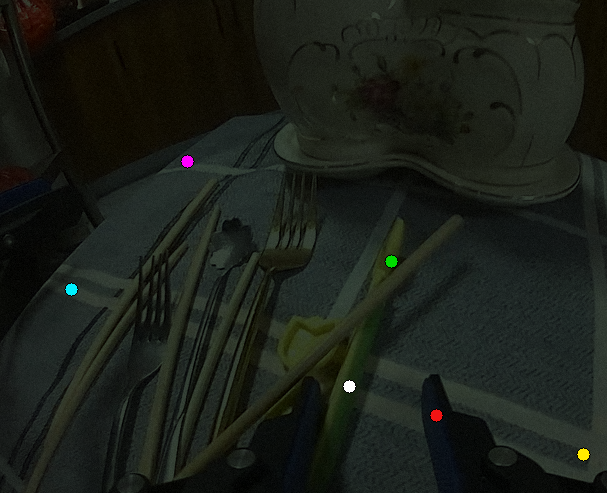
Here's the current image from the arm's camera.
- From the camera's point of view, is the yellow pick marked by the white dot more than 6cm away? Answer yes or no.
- yes
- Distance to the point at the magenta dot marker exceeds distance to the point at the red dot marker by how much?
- 21.6cm
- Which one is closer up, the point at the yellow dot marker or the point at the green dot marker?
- the point at the yellow dot marker
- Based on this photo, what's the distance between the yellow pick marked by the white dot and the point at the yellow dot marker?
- 8.7cm
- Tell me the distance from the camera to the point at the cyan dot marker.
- 21.4cm
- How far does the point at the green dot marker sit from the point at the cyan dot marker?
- 20.3cm
